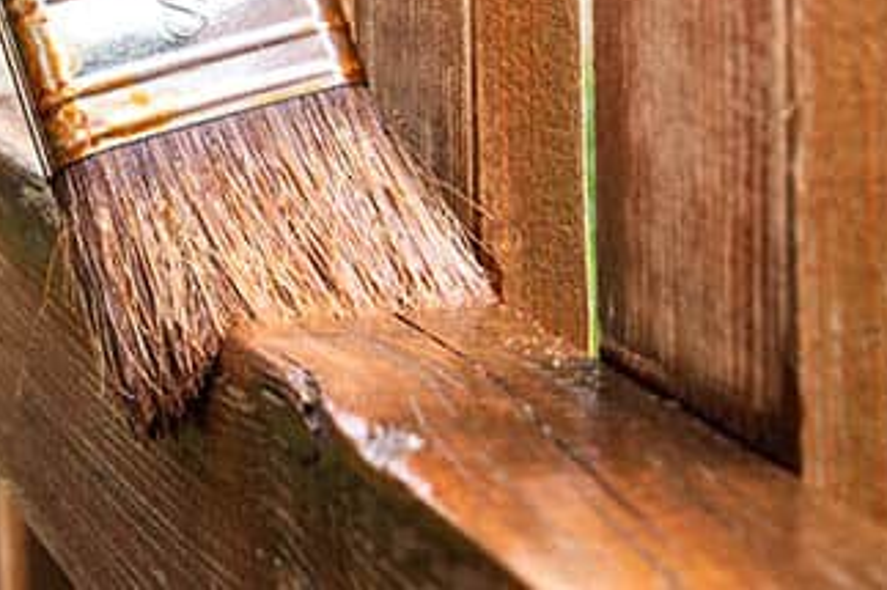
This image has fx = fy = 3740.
- I'm wondering how far the brush bristle at 251,237 is from pixel 495,94. Reply in plain English.
- A string stretched from pixel 495,94 to the brush bristle at 251,237 would measure 1.7 inches.
- Estimate the true distance between pixel 133,26 and pixel 226,360. Reply in plain English.
- Straight-line distance, pixel 133,26 to pixel 226,360: 2.2 inches.
- Give me the range from the camera to the brush bristle at 251,237. Reply in plain English.
- The distance from the camera to the brush bristle at 251,237 is 22.6 inches.
- What's the camera depth reading for pixel 495,94? Reply in plain English.
- The depth of pixel 495,94 is 22.9 inches.
- what is distance of pixel 133,26 to the camera
Reply in plain English.
- From the look of it, pixel 133,26 is 23.0 inches from the camera.
